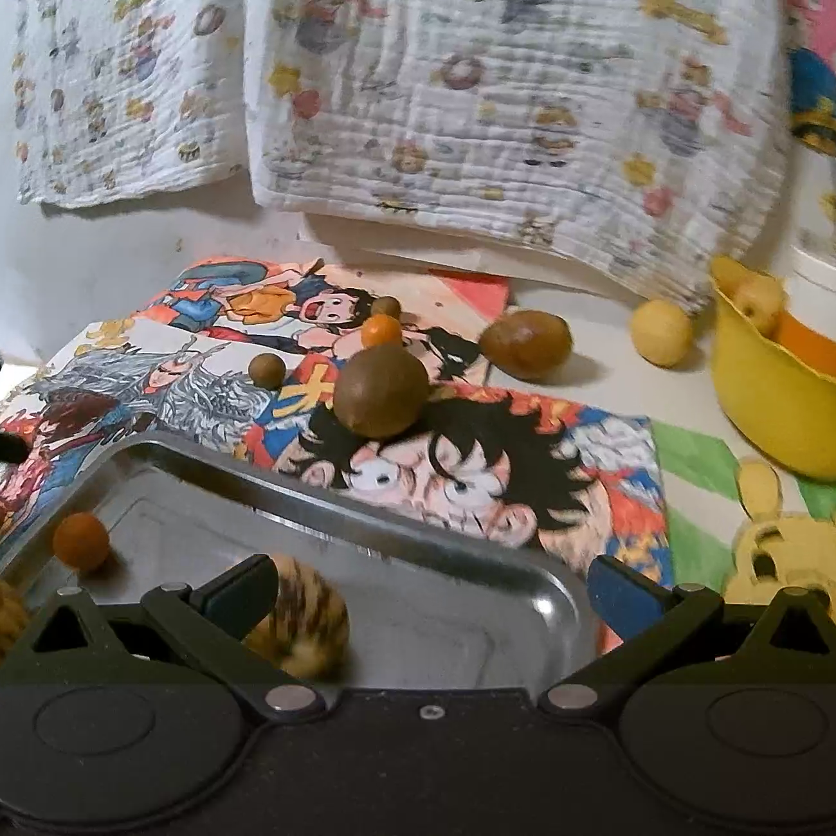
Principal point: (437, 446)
pos of the kiwi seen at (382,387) relative to cam, x right, y down, z forward, in millimeters
(-30, -33, 281)
